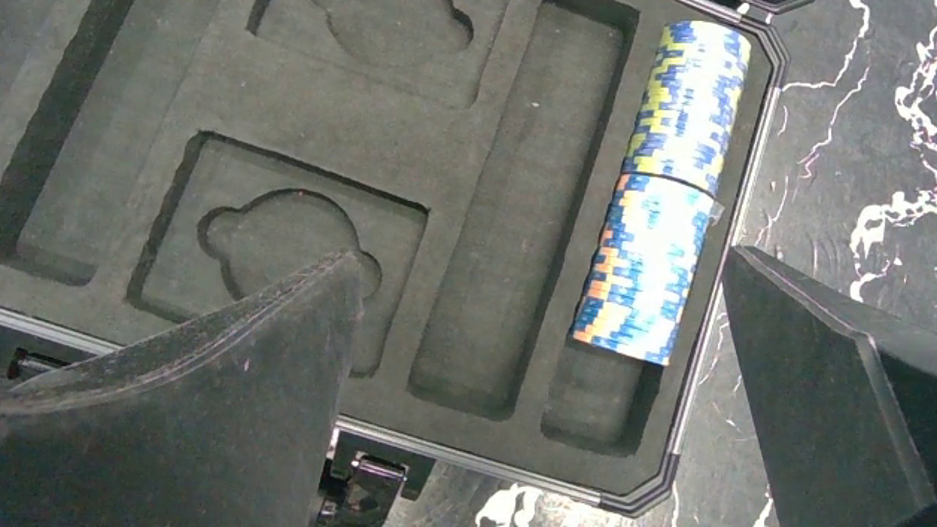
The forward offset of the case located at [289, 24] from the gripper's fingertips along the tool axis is 132 mm.
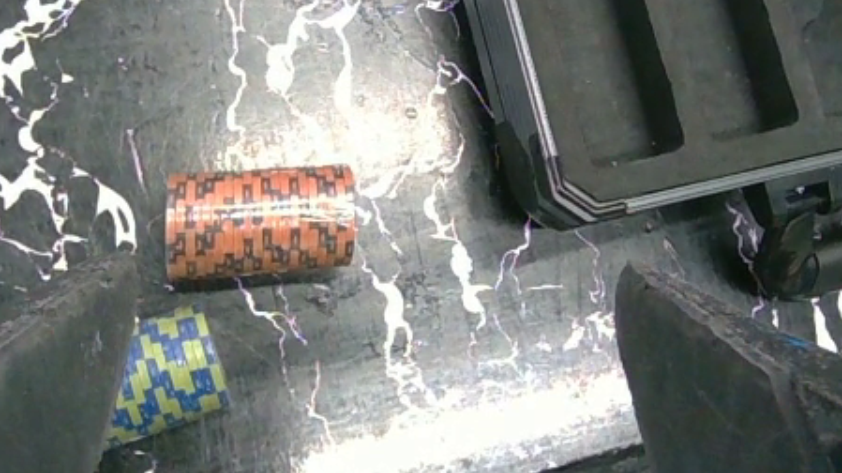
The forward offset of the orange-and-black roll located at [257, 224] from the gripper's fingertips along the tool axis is 89 mm.
